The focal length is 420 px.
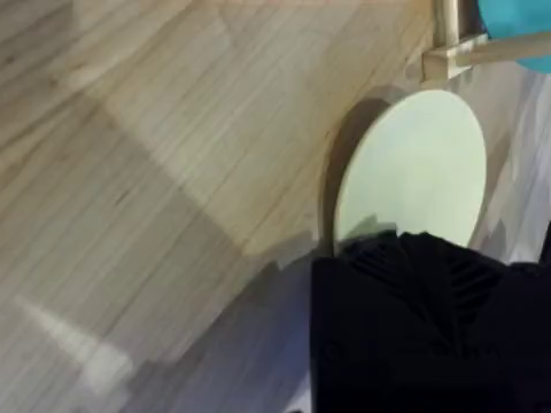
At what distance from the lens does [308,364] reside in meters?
0.18

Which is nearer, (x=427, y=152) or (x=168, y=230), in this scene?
(x=168, y=230)

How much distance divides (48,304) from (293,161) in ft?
0.31

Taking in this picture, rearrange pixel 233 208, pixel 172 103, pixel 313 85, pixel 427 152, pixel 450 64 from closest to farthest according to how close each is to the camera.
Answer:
pixel 172 103 < pixel 233 208 < pixel 313 85 < pixel 427 152 < pixel 450 64

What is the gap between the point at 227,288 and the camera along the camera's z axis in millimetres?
145

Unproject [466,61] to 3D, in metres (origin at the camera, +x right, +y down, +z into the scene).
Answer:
(0.108, -0.082, 0.230)

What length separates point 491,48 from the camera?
0.23 metres

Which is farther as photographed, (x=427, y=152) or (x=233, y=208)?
(x=427, y=152)

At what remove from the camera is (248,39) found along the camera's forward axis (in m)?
0.14

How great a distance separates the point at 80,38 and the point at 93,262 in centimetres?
5.5

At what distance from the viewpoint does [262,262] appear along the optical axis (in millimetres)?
155

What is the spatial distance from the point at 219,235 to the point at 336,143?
0.07 meters

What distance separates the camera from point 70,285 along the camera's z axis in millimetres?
107

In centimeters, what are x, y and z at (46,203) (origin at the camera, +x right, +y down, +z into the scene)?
(-5.3, -0.1, 10.1)

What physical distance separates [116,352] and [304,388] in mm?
96

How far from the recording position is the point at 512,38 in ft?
0.73

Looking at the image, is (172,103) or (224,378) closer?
(172,103)

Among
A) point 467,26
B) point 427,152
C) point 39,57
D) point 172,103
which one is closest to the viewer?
point 39,57

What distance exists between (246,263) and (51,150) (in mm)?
72

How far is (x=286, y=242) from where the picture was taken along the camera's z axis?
6.48 inches

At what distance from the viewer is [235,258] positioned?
146mm

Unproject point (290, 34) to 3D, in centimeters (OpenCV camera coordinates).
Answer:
(0.6, -6.3, 15.4)

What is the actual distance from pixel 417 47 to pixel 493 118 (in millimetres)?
152
